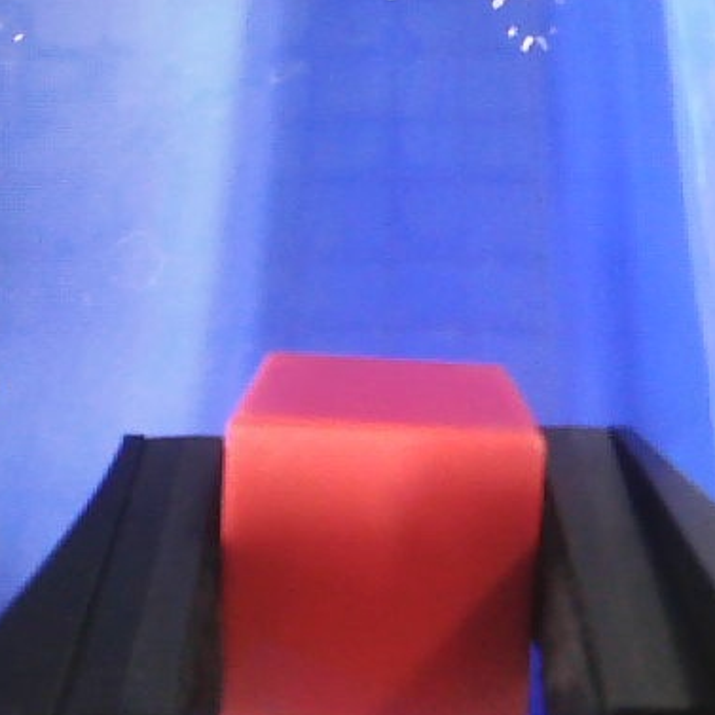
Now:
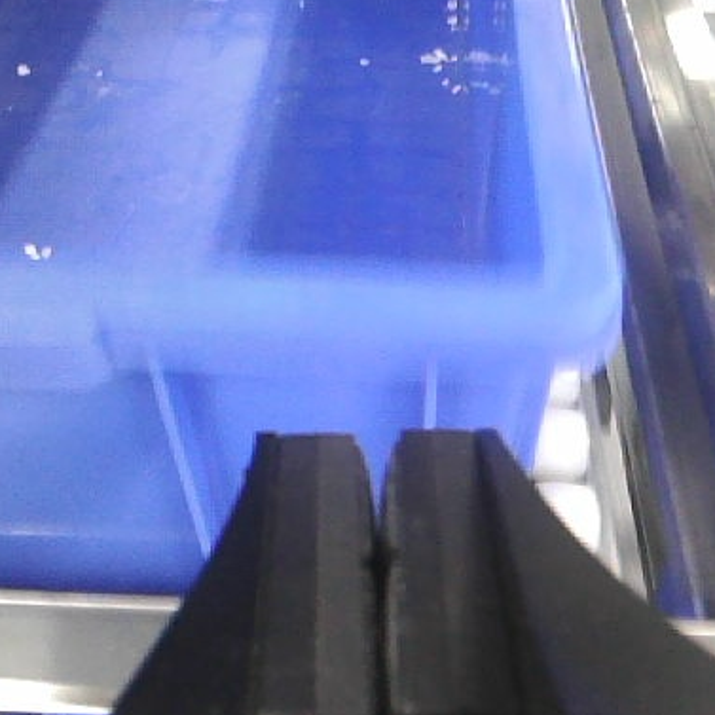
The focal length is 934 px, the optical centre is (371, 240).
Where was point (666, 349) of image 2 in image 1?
out of view
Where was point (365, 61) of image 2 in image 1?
out of view
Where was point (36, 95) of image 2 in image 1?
out of view
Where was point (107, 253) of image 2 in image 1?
[61, 388]
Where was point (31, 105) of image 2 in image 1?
out of view
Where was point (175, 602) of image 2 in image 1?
out of view
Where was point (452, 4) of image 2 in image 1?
out of view
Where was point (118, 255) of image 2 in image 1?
[76, 391]
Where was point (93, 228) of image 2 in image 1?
[39, 343]
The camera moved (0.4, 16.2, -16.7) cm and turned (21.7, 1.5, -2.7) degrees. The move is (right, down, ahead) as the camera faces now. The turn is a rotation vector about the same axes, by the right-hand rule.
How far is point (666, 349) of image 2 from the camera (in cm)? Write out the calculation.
Same point in image 1: out of view, so can't triangulate
Estimated depth ≈ 46.1 cm
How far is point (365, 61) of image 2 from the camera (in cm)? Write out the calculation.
Same point in image 1: out of view, so can't triangulate
Estimated depth ≈ 58.5 cm
